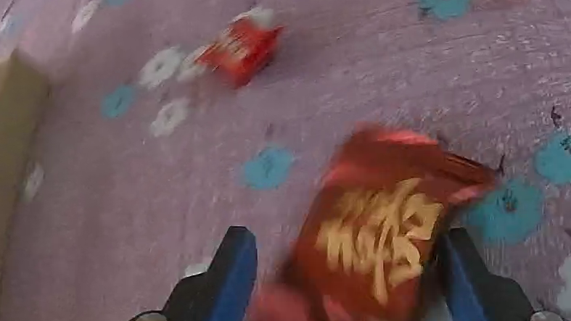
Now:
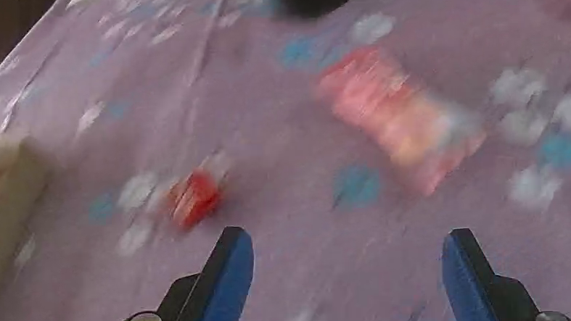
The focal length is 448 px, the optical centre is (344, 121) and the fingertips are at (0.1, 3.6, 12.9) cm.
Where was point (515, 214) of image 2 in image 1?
out of view
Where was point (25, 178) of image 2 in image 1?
[20, 100]
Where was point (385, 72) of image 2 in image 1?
out of view
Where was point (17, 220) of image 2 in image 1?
[18, 149]
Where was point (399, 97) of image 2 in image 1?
out of view
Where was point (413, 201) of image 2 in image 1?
[510, 4]
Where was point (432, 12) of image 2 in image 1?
out of view
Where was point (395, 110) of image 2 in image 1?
out of view
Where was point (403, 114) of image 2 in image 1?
out of view
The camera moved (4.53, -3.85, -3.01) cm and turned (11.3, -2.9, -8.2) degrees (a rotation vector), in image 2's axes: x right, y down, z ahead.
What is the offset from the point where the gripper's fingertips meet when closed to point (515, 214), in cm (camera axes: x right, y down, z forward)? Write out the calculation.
In image 1: out of view, so can't triangulate
Depth: about 17.1 cm
Right of the camera: about 7.0 cm
Down from the camera: about 3.8 cm
From the fingertips = (right, down, depth) - fingertips = (7.0, 3.8, 17.1) - (0.1, 3.6, 12.9) = (6.9, 0.2, 4.2) cm
Would the fingertips close on that exact spot? no
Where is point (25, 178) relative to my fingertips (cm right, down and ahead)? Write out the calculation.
In image 1: (20, 100)
Lens distortion: too large to triangulate
Depth: about 25.8 cm
Right of the camera: about -22.7 cm
Down from the camera: about 4.1 cm
From the fingertips = (right, down, depth) - fingertips = (-22.7, 4.1, 25.8) - (0.1, 3.6, 12.9) = (-22.8, 0.5, 12.9) cm
Would the fingertips close on that exact spot? no
